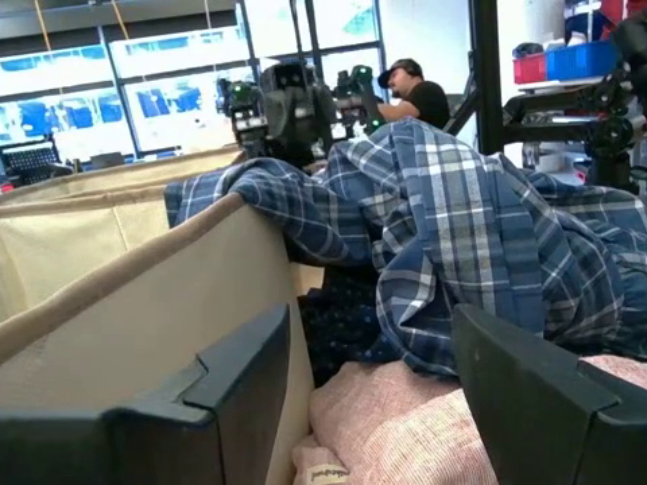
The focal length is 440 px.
Across the image, toward the dark blue dotted garment at pixel (345, 338), which way does the plaid shirt at pixel (495, 237) need to go? Left or right? -> left
In image coordinates, must the dark blue dotted garment at pixel (345, 338) move up or down to reach the plaid shirt at pixel (495, 237)? -> up
